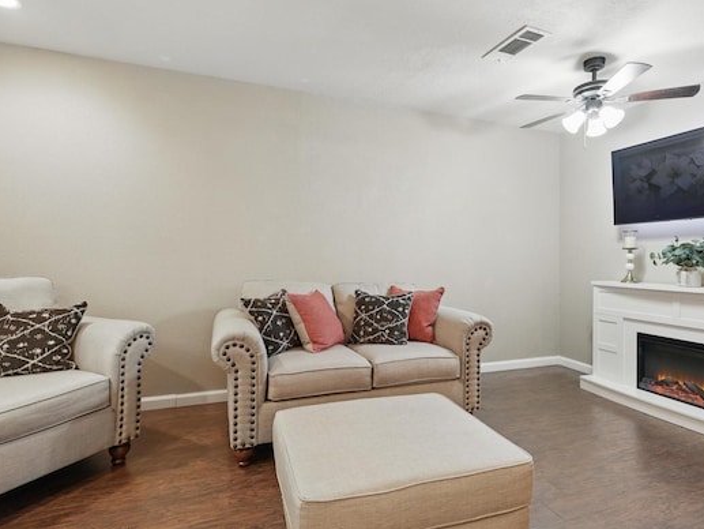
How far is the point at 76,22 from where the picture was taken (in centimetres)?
243

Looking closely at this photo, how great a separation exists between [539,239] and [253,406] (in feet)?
11.2

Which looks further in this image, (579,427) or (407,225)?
(407,225)

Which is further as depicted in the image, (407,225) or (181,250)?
(407,225)

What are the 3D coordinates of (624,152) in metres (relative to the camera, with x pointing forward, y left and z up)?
(3.36, -2.38, 0.98)

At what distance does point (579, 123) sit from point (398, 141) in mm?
1542

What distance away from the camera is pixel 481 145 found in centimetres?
397

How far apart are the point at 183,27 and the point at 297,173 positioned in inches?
50.7

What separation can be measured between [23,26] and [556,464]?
13.5 feet

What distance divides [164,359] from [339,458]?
2207mm

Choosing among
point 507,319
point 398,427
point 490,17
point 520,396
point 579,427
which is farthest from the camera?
point 507,319

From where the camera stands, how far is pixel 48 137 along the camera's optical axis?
2.80 metres

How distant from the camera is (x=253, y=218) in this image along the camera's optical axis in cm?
327

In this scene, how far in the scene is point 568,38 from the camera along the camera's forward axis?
2.43m

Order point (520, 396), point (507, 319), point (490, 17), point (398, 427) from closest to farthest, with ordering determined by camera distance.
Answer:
1. point (398, 427)
2. point (490, 17)
3. point (520, 396)
4. point (507, 319)

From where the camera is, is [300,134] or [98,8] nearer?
[98,8]

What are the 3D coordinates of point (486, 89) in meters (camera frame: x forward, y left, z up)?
(3.22, -1.12, 1.45)

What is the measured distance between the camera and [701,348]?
8.92 feet

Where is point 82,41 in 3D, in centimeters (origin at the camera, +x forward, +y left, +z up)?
(265, 178, 148)

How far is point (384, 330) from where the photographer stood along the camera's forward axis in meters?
2.82

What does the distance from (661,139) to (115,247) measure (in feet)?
14.1

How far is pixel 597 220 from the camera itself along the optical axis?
12.5 ft

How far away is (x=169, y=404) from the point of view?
10.1ft
